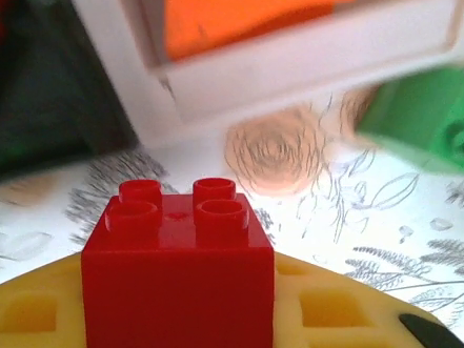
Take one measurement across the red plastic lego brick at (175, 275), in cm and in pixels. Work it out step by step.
Actual span ≈ 2.8 cm
Opposite edges: (82, 275), (274, 275)
Span in pixels = 274 - 82 = 192 px
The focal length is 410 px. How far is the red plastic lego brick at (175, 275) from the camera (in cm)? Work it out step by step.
Distance = focal length * actual span / span in pixels = 410 * 2.8 / 192 = 6.0 cm
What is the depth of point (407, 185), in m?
0.16
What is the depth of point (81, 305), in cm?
6.9
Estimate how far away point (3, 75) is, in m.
0.18
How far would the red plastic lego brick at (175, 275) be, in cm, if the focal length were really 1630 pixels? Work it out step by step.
Distance = focal length * actual span / span in pixels = 1630 * 2.8 / 192 = 23.8 cm
